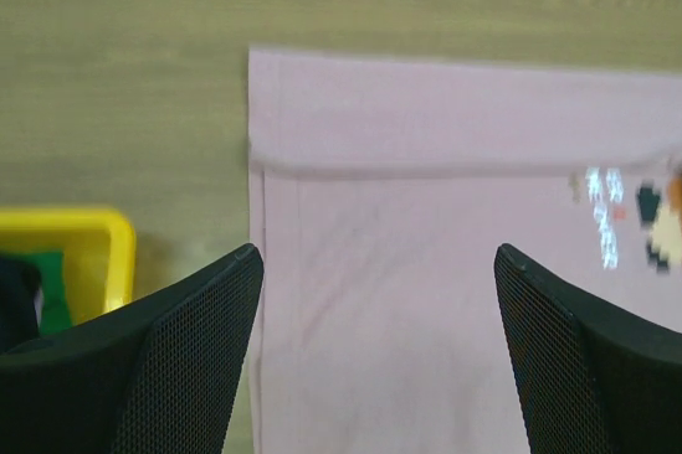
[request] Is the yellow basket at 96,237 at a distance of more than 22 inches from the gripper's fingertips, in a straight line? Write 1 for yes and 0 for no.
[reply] 0
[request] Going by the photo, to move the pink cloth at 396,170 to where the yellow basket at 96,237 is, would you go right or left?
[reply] Left.
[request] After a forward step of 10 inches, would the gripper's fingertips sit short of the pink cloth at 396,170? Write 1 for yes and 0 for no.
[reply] 0
